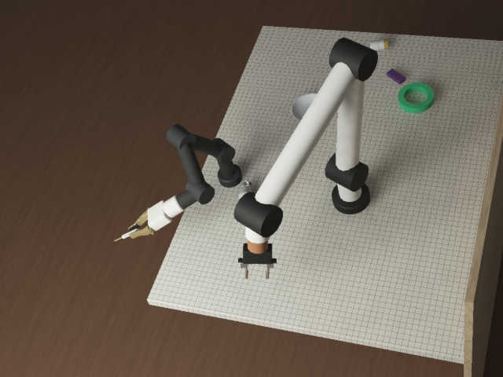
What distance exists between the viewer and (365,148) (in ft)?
8.573

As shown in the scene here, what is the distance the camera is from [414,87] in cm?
270.3

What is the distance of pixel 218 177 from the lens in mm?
2616

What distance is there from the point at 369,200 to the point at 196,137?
54.9cm

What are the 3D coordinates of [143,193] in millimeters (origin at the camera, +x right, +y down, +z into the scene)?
(-472, 22, 3638)

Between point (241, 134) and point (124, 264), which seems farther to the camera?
point (124, 264)

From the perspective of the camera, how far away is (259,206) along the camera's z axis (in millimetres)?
2089

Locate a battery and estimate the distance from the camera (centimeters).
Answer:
(379, 45), 284.4 centimeters

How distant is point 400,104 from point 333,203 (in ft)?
1.439

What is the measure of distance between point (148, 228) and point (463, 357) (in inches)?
36.69

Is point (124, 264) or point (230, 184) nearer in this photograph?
point (230, 184)

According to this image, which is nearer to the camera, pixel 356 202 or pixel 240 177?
pixel 356 202

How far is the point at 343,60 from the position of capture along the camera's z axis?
83.24 inches

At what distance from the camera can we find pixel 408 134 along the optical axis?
2.614m

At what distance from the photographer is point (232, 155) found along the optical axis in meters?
2.530

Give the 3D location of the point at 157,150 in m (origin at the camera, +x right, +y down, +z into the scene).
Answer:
(-0.426, -0.173, 3.780)

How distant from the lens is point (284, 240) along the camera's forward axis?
2458 millimetres

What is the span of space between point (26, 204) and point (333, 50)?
205.9cm
